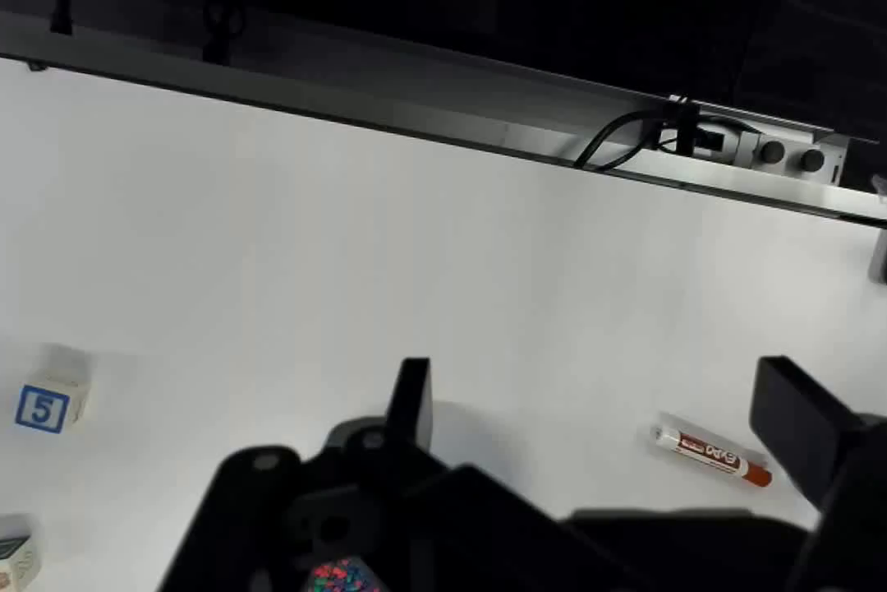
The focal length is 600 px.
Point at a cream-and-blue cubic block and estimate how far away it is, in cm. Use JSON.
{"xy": [53, 397], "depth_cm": 41.5}
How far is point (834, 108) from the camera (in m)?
1.392
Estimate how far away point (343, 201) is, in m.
0.449
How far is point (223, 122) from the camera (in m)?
0.426
